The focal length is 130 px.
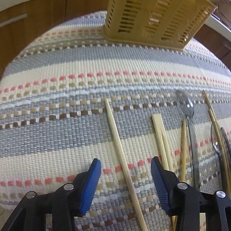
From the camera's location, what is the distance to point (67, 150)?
13.2 centimetres

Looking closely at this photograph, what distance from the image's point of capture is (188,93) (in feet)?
0.663

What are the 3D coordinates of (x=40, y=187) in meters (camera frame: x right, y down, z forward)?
(-0.081, 0.072, 0.109)

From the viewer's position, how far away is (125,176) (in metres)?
0.129

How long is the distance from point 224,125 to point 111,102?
0.723ft

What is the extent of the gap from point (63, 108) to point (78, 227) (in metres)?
0.134

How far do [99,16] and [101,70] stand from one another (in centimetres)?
19.2

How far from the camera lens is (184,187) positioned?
67mm

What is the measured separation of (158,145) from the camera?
153 mm

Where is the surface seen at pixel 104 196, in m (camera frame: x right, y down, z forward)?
(-0.013, 0.081, 0.118)

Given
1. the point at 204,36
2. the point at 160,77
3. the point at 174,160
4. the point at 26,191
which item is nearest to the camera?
the point at 26,191

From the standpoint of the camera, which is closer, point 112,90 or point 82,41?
point 112,90

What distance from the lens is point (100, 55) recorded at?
0.646 ft

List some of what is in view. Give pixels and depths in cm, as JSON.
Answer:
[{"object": "chopstick", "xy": [125, 164], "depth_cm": 13.4}, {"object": "striped mat", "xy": [62, 106], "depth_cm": 15.0}]

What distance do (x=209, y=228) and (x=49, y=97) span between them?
19.7 cm

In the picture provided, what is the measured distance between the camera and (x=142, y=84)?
18.6 cm

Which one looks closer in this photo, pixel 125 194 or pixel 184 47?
pixel 125 194

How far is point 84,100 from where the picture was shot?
6.26 inches
